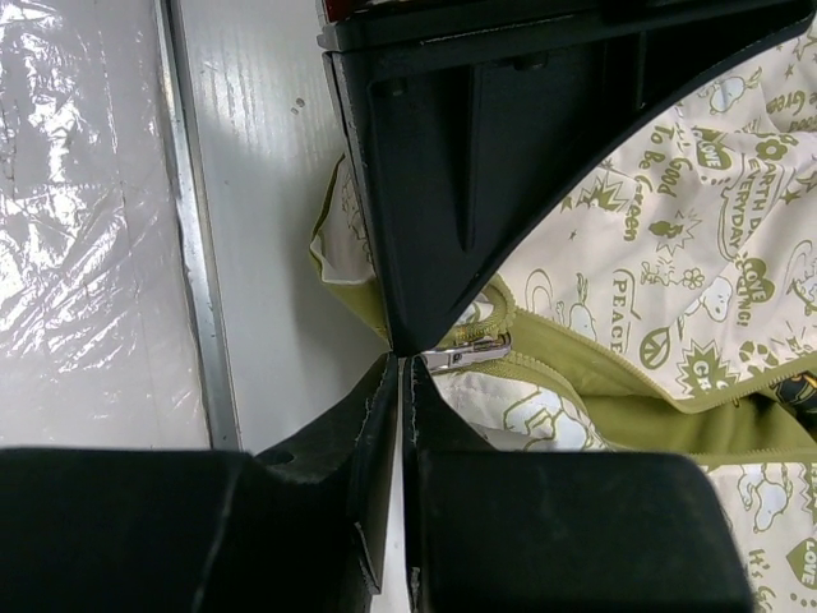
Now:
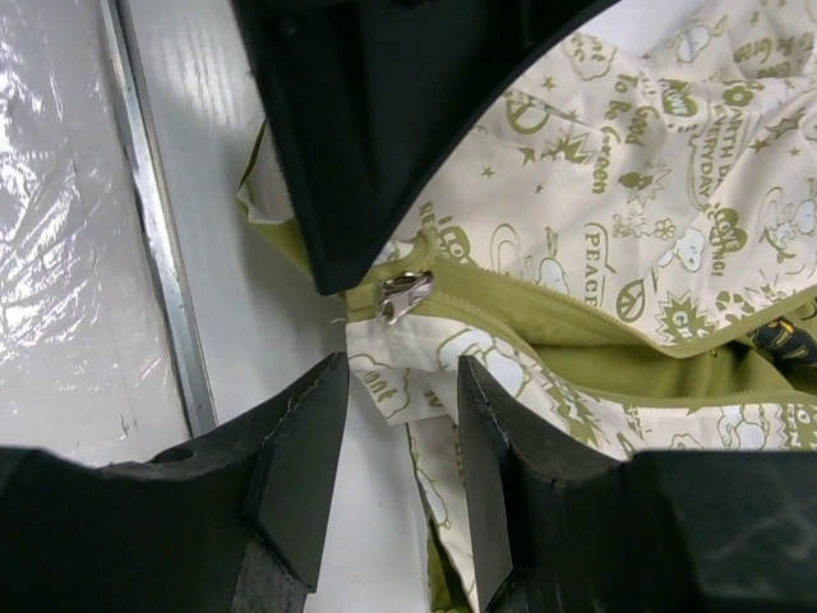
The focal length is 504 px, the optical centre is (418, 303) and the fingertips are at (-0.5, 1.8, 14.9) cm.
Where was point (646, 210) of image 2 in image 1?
[675, 258]
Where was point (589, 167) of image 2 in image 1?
[621, 215]
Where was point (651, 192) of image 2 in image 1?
[681, 241]
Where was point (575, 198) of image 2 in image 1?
[606, 245]
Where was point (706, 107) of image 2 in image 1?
[740, 161]
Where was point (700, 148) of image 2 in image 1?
[732, 200]
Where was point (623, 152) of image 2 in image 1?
[655, 201]
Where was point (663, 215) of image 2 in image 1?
[691, 264]
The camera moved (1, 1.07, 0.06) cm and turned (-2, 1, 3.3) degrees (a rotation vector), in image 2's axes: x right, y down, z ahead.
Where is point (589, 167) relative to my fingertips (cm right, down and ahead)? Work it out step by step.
Match in image 1: (621, 215)
Lens distortion: small
With the camera's turn undone = (621, 215) rotated by (2, -1, -3.3) degrees = (606, 186)
Disparity in y = 186 - 167 = 19 px
Pixels from centre = 186 - 303 = -117 px
Depth = (focal length * move down - pixels from centre * move ahead) / disparity = (504 * 1.07 - (-117) * 0.06) / 19 = (539.28 - (-7.02)) / 19 = 546.3 / 19 = 28.8 cm
Right of the camera = (x - centre x) * depth / focal length = (589 - 418) * 28.8 / 504 = 9.8 cm
Down from the camera = (y - centre y) * depth / focal length = (167 - 303) * 28.8 / 504 = -7.8 cm
Offset = (right, down, depth) - fingertips = (9.8, -7.8, 28.8) - (-0.5, 1.8, 14.9) = (10.3, -9.6, 13.9) cm
Between the fingers? no
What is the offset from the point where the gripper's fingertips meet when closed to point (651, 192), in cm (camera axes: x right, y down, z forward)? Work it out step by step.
Match in image 1: (681, 241)
Lens distortion: small
With the camera's turn undone = (681, 241) rotated by (2, -1, -3.3) degrees = (667, 209)
Disparity in y = 209 - 192 = 17 px
Pixels from centre = 209 - 303 = -94 px
Depth = (focal length * move down - pixels from centre * move ahead) / disparity = (504 * 1.07 - (-94) * 0.06) / 17 = (539.28 - (-5.64)) / 17 = 544.92 / 17 = 32.1 cm
Right of the camera ≈ 15.0 cm
Down from the camera ≈ -7.2 cm
Offset = (right, down, depth) - fingertips = (15.0, -7.2, 32.1) - (-0.5, 1.8, 14.9) = (15.5, -9.0, 17.2) cm
Between the fingers? no
